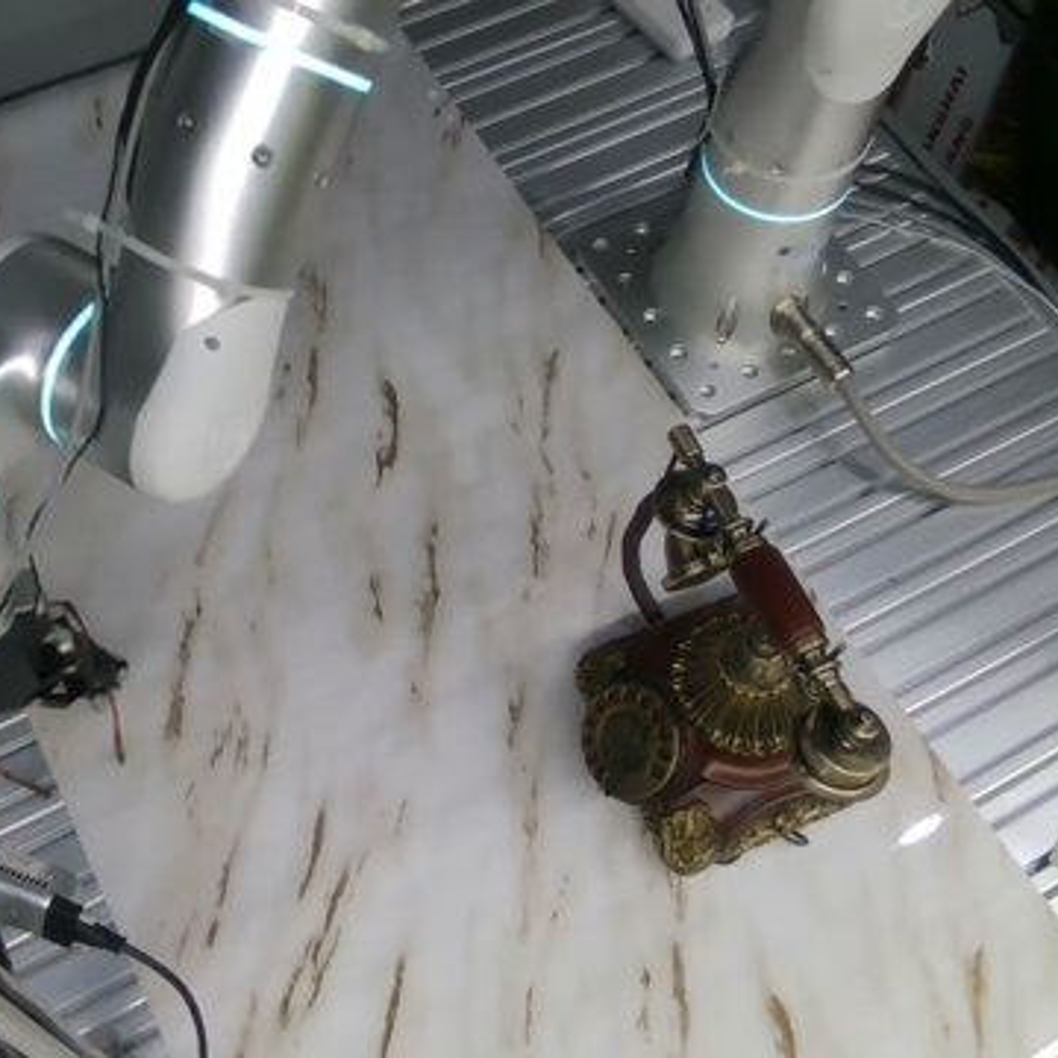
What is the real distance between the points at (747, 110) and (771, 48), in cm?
5.7
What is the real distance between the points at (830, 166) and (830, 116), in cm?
5.7
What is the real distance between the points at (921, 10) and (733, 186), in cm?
20.1
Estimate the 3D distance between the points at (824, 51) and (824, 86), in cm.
3.9
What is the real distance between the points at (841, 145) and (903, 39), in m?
0.10
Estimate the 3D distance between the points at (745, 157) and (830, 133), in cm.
6.9
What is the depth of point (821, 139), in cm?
100.8
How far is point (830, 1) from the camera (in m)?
0.88
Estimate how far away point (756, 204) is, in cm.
107.7
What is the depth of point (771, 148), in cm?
102.5
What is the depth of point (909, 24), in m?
0.93
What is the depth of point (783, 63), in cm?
96.4
